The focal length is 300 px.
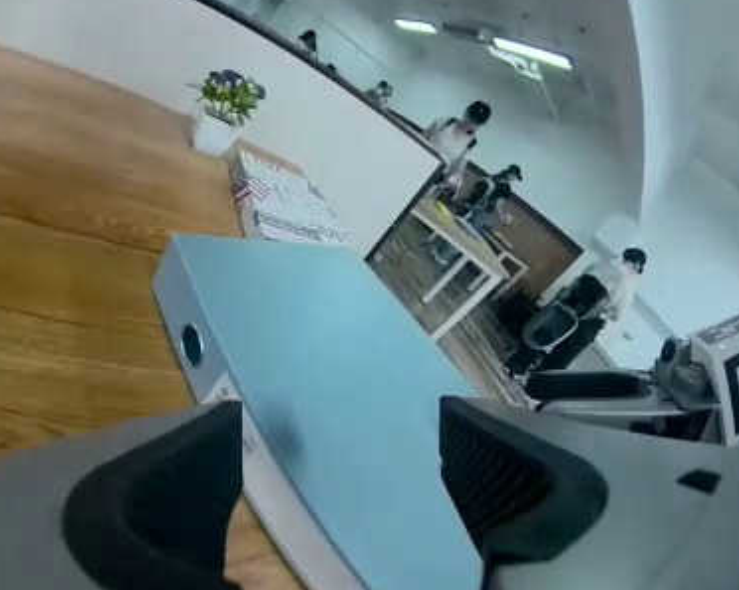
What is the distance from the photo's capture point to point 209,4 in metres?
0.352

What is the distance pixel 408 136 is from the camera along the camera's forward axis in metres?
0.783

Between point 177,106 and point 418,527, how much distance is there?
0.735 metres

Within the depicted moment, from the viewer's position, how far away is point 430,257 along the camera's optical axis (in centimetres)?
387.8

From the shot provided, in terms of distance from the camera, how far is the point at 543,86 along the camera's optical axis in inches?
127.37

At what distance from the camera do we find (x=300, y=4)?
3.667 metres

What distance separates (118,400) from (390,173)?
866mm

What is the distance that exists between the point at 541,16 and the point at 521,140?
187.2 cm

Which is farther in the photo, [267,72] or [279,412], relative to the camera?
[267,72]

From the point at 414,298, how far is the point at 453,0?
4642mm

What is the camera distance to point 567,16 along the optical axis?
223.2 centimetres

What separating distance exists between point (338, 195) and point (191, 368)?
29.25 inches

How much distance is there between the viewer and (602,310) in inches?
92.20

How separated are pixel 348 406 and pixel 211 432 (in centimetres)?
13.5

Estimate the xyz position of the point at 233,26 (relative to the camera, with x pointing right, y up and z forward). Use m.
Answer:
(-0.253, 0.511, 0.400)

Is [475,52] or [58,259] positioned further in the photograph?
[475,52]

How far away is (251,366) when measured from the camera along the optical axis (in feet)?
0.552

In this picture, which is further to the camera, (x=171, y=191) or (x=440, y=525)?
(x=171, y=191)

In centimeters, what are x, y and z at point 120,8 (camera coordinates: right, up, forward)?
(-43.4, 49.7, 27.3)

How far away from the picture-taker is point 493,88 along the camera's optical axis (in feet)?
14.117

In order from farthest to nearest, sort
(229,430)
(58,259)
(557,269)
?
(557,269) → (58,259) → (229,430)

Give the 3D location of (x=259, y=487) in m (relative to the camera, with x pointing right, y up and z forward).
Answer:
(-0.059, -0.111, 0.151)

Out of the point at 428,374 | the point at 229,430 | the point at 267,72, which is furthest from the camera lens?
the point at 267,72
